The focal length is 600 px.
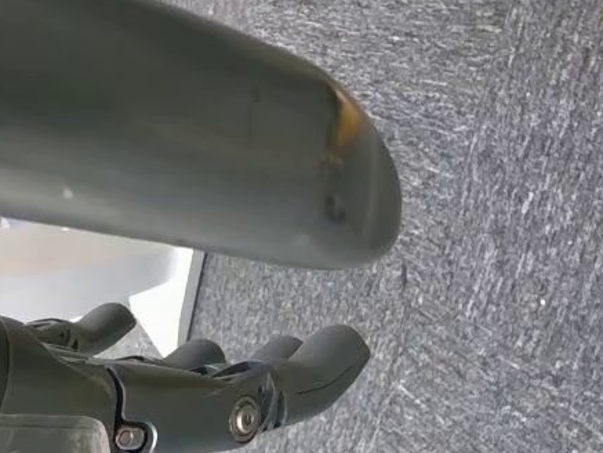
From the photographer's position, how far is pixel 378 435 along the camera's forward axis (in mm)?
976

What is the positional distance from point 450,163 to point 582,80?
193 millimetres

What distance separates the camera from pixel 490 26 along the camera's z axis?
31.34 inches

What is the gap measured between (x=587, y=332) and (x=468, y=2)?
43.2cm

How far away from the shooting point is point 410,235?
2.992 feet

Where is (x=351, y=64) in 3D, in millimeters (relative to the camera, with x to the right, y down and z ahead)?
(78, -268, 999)

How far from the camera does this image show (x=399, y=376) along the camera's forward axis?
93.8 cm

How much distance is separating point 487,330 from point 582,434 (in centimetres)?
14.9

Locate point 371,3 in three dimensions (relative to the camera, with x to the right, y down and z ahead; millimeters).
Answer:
(107, -353, 957)

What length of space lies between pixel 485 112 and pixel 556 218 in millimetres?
162

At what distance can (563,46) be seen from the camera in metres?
0.726

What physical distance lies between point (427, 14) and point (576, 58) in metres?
0.232

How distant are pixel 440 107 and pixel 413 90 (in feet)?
0.187

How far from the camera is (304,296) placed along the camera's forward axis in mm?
1111

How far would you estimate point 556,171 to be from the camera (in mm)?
737

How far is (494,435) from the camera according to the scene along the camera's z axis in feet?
2.673

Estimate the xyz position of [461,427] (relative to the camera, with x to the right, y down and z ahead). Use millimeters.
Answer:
(206, 266, 854)

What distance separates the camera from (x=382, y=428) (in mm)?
969
